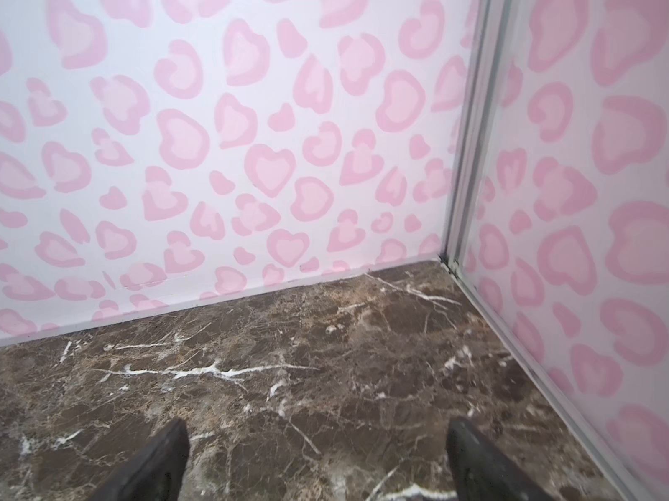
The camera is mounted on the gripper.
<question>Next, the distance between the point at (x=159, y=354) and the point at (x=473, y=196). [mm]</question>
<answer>530 millimeters</answer>
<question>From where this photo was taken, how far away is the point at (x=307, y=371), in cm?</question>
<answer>36.0 centimeters</answer>
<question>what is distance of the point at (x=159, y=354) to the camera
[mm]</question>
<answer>395 millimeters</answer>
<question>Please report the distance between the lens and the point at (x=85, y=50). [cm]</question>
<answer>30.0 centimeters</answer>
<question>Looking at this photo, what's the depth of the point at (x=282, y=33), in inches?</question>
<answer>13.0 inches</answer>
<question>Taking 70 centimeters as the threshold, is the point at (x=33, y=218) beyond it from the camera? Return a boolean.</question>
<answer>false</answer>
